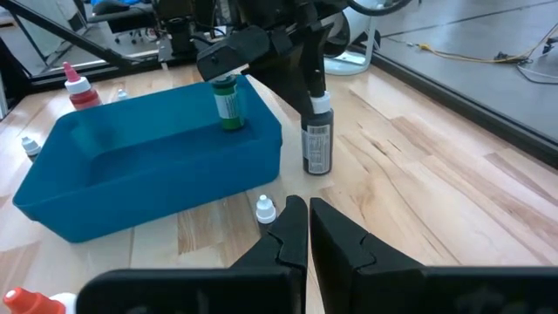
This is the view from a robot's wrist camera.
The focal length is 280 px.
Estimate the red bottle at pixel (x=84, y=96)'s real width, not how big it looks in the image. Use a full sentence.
In reality, the red bottle at pixel (x=84, y=96) is 2.8 cm wide.
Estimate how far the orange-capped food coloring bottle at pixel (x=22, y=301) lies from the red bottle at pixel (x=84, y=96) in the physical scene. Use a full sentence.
The red bottle at pixel (x=84, y=96) and the orange-capped food coloring bottle at pixel (x=22, y=301) are 35.7 cm apart.
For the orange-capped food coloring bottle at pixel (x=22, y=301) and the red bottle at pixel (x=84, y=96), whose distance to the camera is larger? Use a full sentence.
Of the two, the orange-capped food coloring bottle at pixel (x=22, y=301) and the red bottle at pixel (x=84, y=96), the farther is the red bottle.
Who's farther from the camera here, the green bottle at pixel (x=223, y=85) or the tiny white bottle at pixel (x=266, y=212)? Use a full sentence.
In terms of distance to the camera, between the green bottle at pixel (x=223, y=85) and the tiny white bottle at pixel (x=266, y=212) the larger belongs to the green bottle.
